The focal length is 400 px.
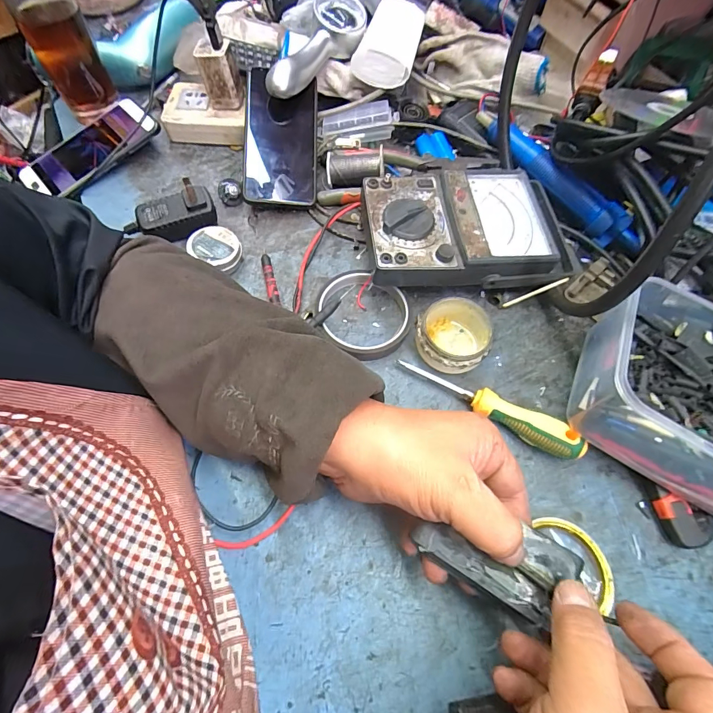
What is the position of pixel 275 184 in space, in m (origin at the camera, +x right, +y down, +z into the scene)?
(-0.087, -0.184, 0.419)

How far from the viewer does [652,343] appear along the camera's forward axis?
0.32 meters

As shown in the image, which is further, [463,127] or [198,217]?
[463,127]

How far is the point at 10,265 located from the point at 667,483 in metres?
0.43

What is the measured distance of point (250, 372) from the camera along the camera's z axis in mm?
251

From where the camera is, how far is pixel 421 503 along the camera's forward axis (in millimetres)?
225

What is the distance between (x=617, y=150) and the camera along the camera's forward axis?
0.34 meters

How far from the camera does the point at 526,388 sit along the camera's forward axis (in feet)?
1.16

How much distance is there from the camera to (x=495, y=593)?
0.767 ft

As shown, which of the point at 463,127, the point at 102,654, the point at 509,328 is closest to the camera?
the point at 102,654

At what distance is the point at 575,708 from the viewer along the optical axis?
0.547ft

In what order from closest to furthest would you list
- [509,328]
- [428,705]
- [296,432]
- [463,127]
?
[296,432], [428,705], [509,328], [463,127]

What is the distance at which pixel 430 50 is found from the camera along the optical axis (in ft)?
1.61

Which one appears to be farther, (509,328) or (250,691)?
(509,328)

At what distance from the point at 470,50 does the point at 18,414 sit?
0.58m

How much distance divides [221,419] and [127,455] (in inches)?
2.28

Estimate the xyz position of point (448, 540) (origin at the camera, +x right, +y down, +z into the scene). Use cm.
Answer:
(5.5, 11.0, 24.4)

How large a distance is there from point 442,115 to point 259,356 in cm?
40.4

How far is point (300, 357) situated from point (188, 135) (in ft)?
1.22

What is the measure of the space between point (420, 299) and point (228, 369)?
21.0 centimetres

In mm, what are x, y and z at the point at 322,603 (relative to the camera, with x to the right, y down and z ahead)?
(-23, 166, 275)

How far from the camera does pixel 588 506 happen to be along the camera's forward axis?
0.31 metres

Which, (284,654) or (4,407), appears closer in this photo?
(4,407)
